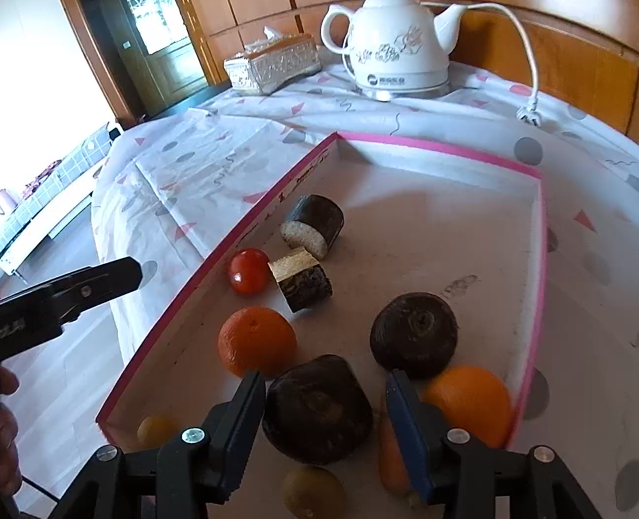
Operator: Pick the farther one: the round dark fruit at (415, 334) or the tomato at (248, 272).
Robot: The tomato.
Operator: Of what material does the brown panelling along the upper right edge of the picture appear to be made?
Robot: Wood
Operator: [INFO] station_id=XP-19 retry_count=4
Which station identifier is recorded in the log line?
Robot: XP-19
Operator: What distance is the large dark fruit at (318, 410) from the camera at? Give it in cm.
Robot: About 10.2 centimeters.
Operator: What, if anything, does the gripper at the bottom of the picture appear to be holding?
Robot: Nothing; its jaws are open
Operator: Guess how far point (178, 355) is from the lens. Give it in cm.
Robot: About 17.3 centimeters.
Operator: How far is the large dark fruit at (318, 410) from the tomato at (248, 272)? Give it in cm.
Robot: About 10.1 centimeters.
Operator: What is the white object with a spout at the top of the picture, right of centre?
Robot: It is a white kettle with a floral design on its side.
